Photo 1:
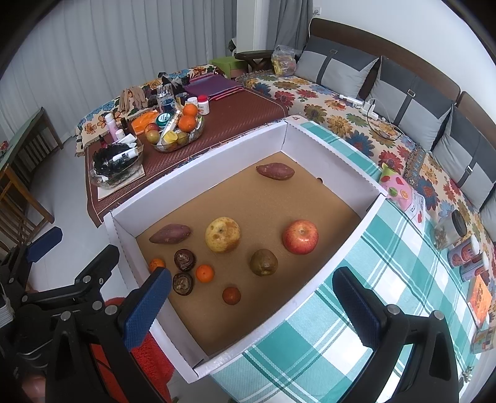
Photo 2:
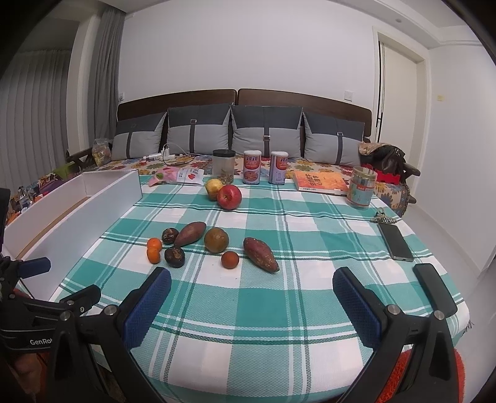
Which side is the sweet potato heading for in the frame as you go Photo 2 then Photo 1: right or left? Left
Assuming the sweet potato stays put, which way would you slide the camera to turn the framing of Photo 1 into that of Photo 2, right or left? Left
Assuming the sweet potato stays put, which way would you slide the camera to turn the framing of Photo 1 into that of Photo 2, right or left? Left
